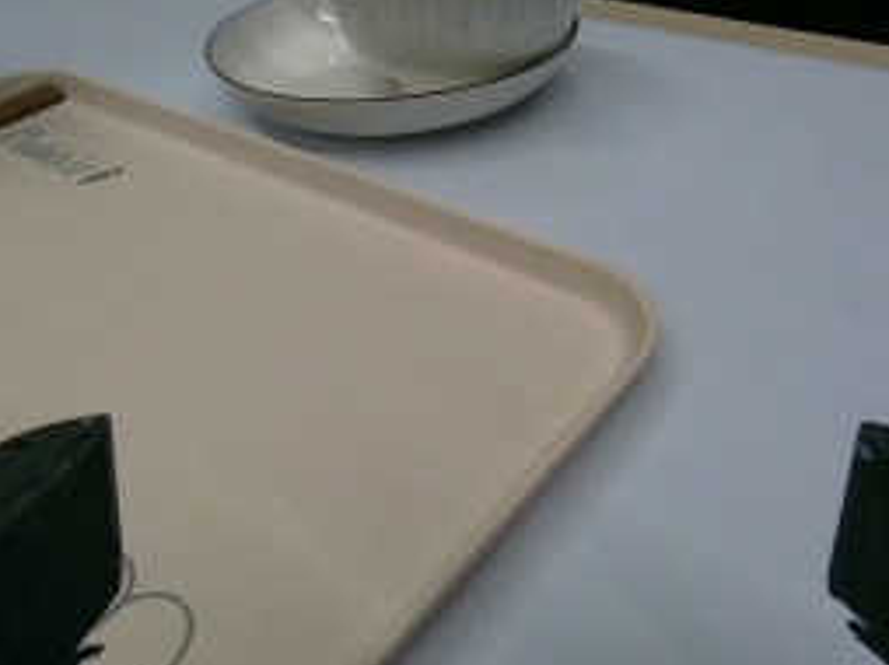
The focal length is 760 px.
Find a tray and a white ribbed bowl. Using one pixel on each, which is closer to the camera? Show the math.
Tray: at (351, 358), depth ≈ 23.8 cm
White ribbed bowl: at (442, 22), depth ≈ 31.4 cm
Depths: 23.8 < 31.4
Closer to the camera: tray
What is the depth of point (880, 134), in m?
0.320
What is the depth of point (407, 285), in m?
0.263
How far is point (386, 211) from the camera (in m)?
0.291
